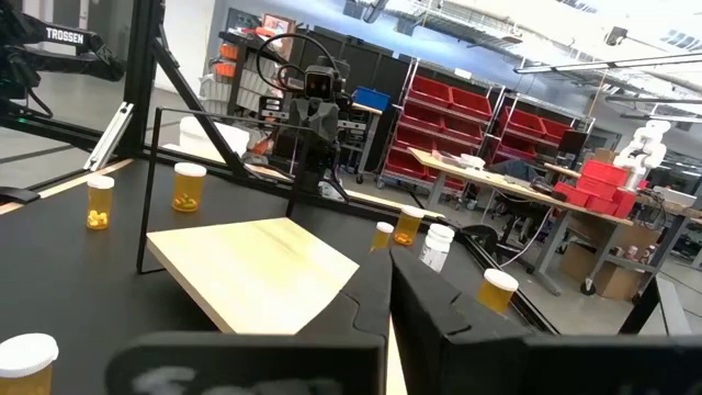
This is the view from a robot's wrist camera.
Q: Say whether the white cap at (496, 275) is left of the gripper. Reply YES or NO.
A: NO.
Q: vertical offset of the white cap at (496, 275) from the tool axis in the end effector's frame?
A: 21.7 cm down.
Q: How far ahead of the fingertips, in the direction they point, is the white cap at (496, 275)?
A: 32.8 cm.
